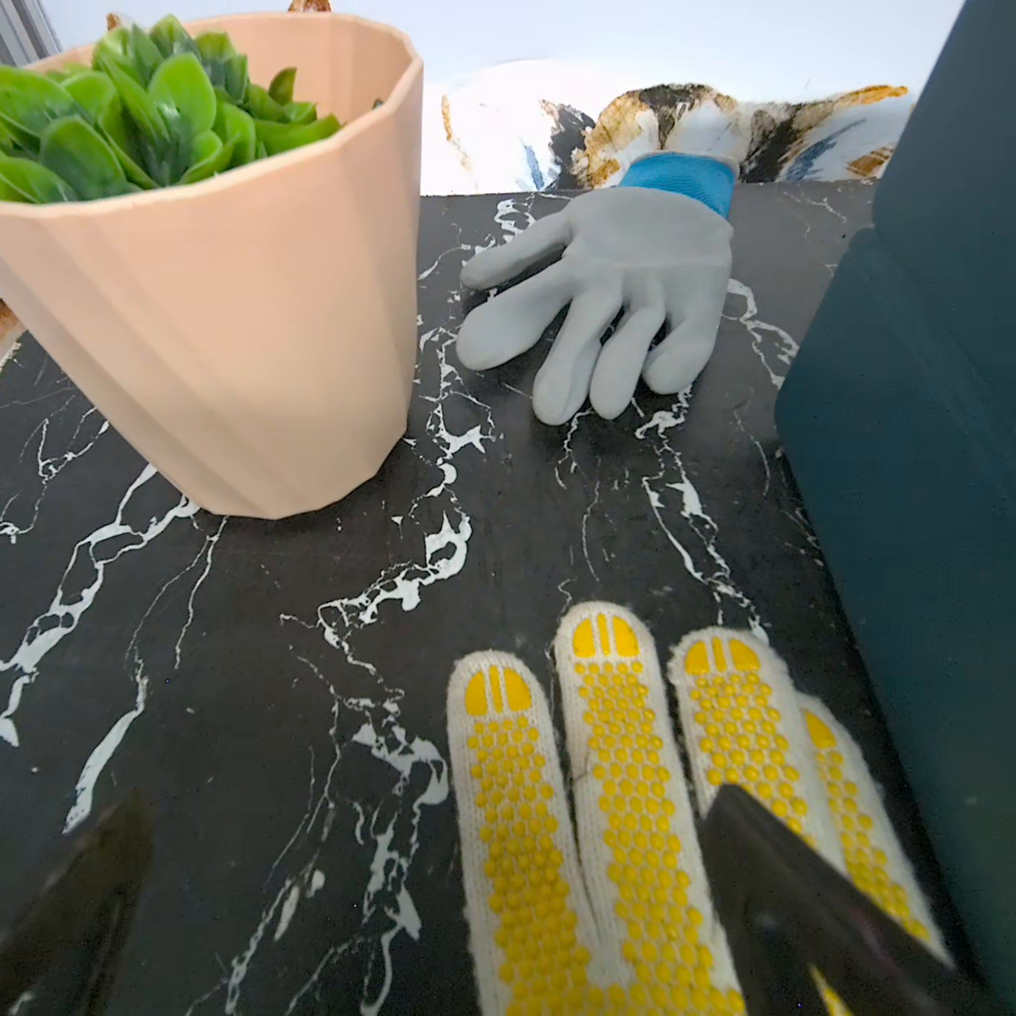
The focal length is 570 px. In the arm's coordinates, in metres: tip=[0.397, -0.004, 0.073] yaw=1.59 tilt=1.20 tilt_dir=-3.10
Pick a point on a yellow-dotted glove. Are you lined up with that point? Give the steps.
Yellow-dotted glove: pixel (606, 792)
Where the gripper would land if it went straight down: (449, 889)
Offset right in the picture ≈ 0.041 m
Offset up in the picture ≈ 0.018 m
Picture right, in the arm's axes = (cos(yaw), sin(yaw)) = (cos(1.59), sin(1.59)) = (-0.019, 1.000)
Picture up, in the arm's axes = (-sin(yaw), cos(yaw)) = (-1.000, -0.019)
Move = offset right * picture right + offset up * picture up = 0.041 * (-0.019, 1.000) + 0.018 * (-1.000, -0.019) = (-0.019, 0.041) m
Target = tip + move = (0.397, -0.004) + (-0.019, 0.041) = (0.378, 0.037) m
Distance to move = sqrt((-0.019)^2 + 0.041^2) = 0.045 m
Lined up (within 0.02 m)? 0.045 >= 0.02, so no
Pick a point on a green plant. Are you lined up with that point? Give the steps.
Green plant: pixel (201, 308)
Where the gripper would land if it went straight down: (449, 889)
Offset right in the picture ≈ -0.052 m
Offset up in the picture ≈ 0.094 m
Picture right, in the arm's axes = (cos(yaw), sin(yaw)) = (cos(1.59), sin(1.59)) = (-0.019, 1.000)
Picture up, in the arm's axes = (-sin(yaw), cos(yaw)) = (-1.000, -0.019)
Move = offset right * picture right + offset up * picture up = -0.052 * (-0.019, 1.000) + 0.094 * (-1.000, -0.019) = (-0.093, -0.054) m
Target = tip + move = (0.397, -0.004) + (-0.093, -0.054) = (0.304, -0.058) m
Distance to move = sqrt((-0.093)^2 + (-0.054)^2) = 0.108 m
Lined up (within 0.02 m)? 0.108 >= 0.02, so no
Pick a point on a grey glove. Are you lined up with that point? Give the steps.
Grey glove: pixel (606, 289)
Where the gripper would land if it went straight down: (449, 889)
Offset right in the picture ≈ 0.076 m
Offset up in the picture ≈ 0.208 m
Picture right, in the arm's axes = (cos(yaw), sin(yaw)) = (cos(1.59), sin(1.59)) = (-0.019, 1.000)
Picture up, in the arm's axes = (-sin(yaw), cos(yaw)) = (-1.000, -0.019)
Move = offset right * picture right + offset up * picture up = 0.076 * (-0.019, 1.000) + 0.208 * (-1.000, -0.019) = (-0.209, 0.072) m
Target = tip + move = (0.397, -0.004) + (-0.209, 0.072) = (0.188, 0.068) m
Distance to move = sqrt((-0.209)^2 + 0.072^2) = 0.221 m
Lined up (within 0.02 m)? 0.221 >= 0.02, so no
